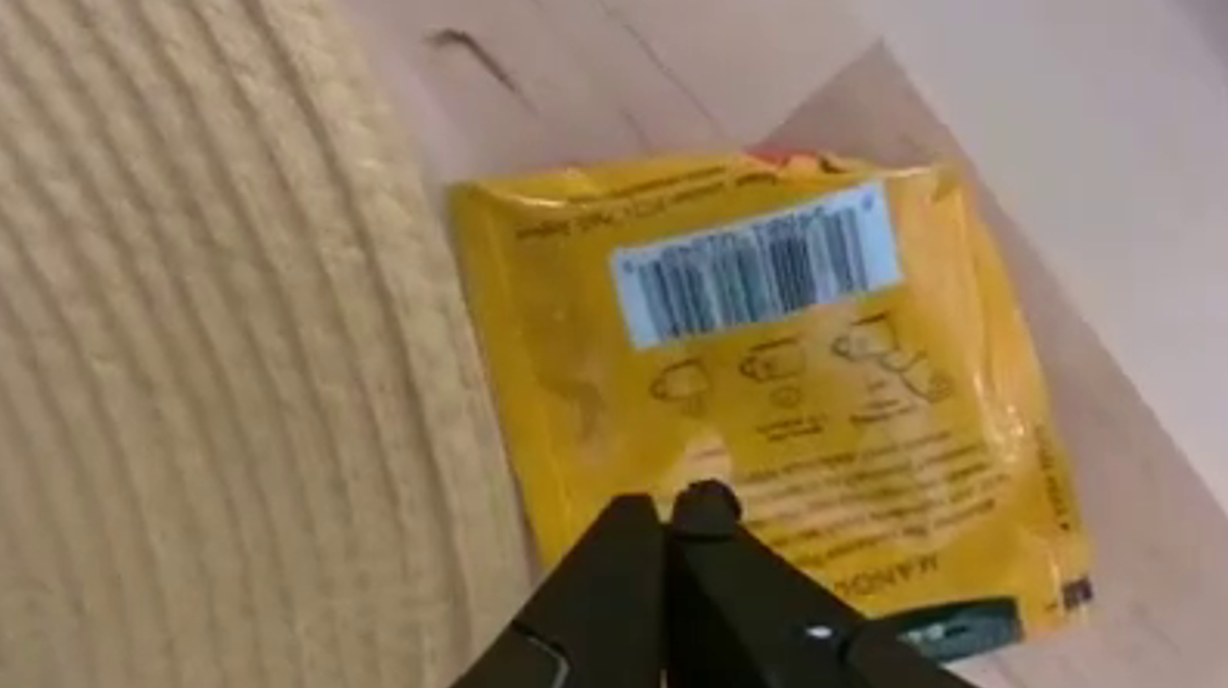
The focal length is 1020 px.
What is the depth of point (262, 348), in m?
0.122
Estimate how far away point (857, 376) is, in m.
0.124
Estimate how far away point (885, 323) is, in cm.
12.3
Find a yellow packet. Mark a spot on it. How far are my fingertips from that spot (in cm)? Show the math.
Where the fingertips would meet: at (681, 556), depth ≈ 10.9 cm
Yellow packet: at (838, 357), depth ≈ 12.3 cm
Ahead = object depth − fingertip depth = 12.3 − 10.9 = 1.4 cm
Right of the fingertips ≈ 2.0 cm
Down from the fingertips ≈ -2.2 cm
Distance = √(ahead² + right² + down²) = √(1.4² + 2.0² + (-2.2)²) = 3.3 cm
